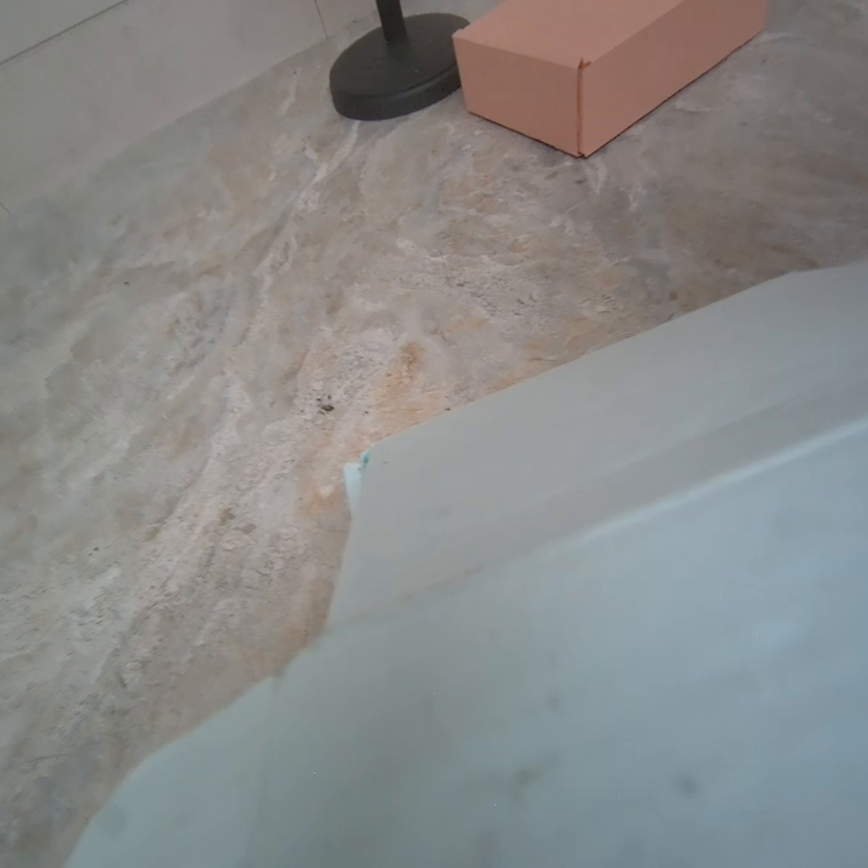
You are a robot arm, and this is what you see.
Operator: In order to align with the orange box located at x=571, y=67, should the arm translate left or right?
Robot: Easy: right.
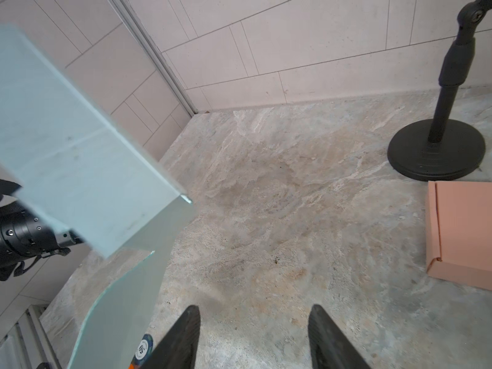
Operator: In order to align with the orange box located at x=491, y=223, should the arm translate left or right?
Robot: Easy: right.
